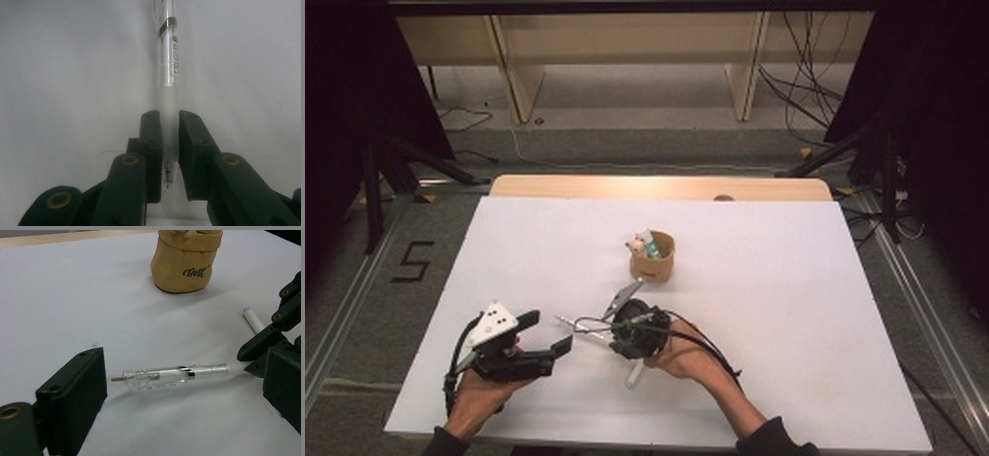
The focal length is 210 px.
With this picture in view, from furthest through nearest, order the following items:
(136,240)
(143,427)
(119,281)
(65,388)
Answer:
1. (136,240)
2. (119,281)
3. (143,427)
4. (65,388)

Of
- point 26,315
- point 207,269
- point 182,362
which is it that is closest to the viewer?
point 182,362

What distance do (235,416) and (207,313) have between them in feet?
0.447

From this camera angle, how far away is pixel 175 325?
23.7 cm

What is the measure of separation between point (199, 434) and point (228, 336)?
0.397 feet

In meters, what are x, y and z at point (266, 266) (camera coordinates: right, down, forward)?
(0.222, -0.147, 0.386)

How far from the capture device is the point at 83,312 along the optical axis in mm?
241

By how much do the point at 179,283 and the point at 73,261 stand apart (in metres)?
0.168

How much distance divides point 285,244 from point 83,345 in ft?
1.805

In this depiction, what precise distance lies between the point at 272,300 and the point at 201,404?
0.221 meters

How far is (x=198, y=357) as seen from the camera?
0.206 m

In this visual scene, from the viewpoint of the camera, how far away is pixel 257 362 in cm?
16.6

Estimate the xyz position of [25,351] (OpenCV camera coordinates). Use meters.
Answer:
(-0.109, 0.007, 0.195)

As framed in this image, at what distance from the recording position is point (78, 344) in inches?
8.11

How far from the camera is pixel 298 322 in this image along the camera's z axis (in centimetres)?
16.6

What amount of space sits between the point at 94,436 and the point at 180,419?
6.2cm

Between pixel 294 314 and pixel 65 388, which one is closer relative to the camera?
pixel 65 388

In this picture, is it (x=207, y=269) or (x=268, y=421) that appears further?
(x=207, y=269)

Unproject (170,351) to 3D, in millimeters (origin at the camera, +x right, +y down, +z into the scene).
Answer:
(21, 8, 209)

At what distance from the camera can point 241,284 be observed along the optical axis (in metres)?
0.325

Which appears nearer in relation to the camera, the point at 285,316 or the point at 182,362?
the point at 285,316

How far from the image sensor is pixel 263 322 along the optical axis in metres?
0.257

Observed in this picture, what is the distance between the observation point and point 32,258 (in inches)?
12.55
